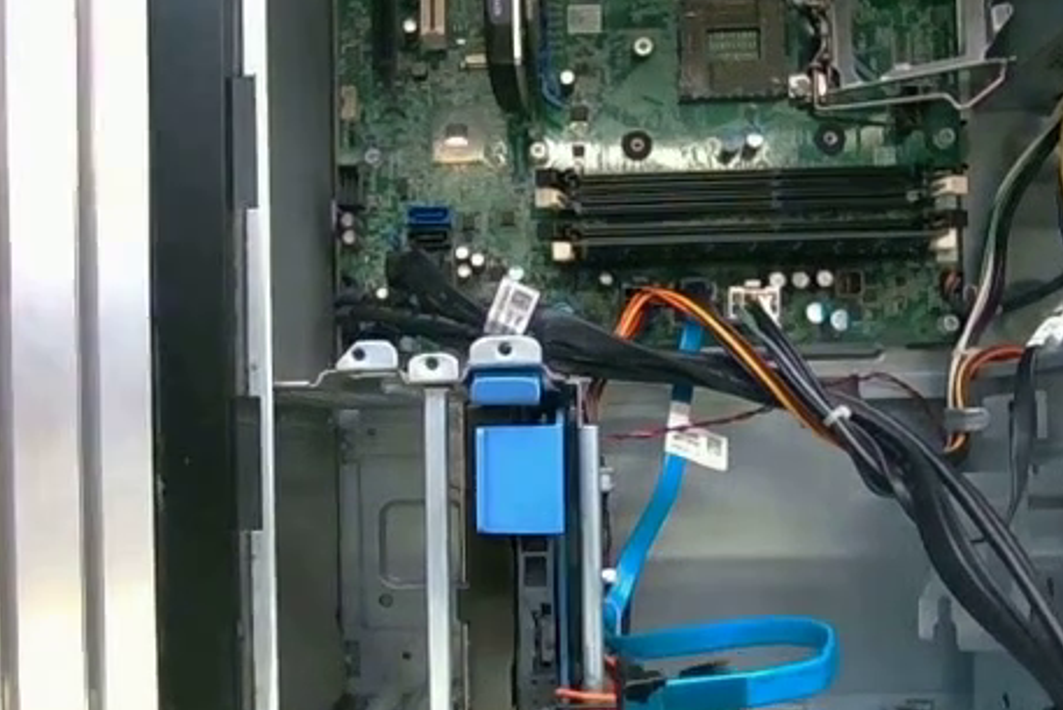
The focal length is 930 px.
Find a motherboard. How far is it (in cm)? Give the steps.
Location: (578, 50)
Opposite edges: (338, 111), (959, 111)
Size in pixels = 959 − 338 = 621 px
True size ≈ 24.1 cm
Depth = focal length × true size ÷ size in pixels = 930 × 24.1 ÷ 621 = 36.1 cm
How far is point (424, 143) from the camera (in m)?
0.367
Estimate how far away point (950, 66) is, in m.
0.333
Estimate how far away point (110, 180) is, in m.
0.397
